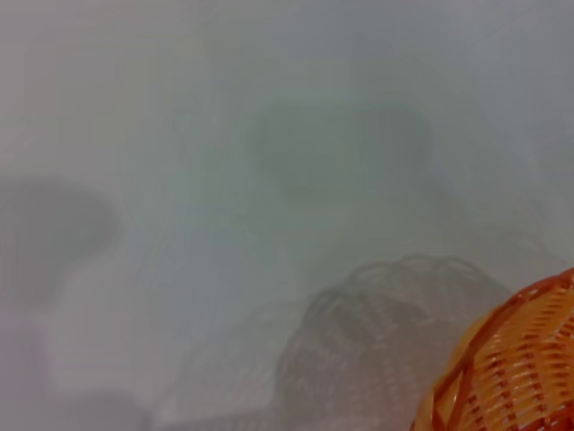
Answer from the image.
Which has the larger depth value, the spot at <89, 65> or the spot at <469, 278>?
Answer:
spot at <469, 278>
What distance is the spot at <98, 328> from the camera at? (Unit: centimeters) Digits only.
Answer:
21.0
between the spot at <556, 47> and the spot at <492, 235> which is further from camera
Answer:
spot at <556, 47>
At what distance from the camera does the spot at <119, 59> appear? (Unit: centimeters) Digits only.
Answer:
24.7
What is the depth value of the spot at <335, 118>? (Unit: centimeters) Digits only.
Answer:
29.7
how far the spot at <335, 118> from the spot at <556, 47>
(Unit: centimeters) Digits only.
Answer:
23.4
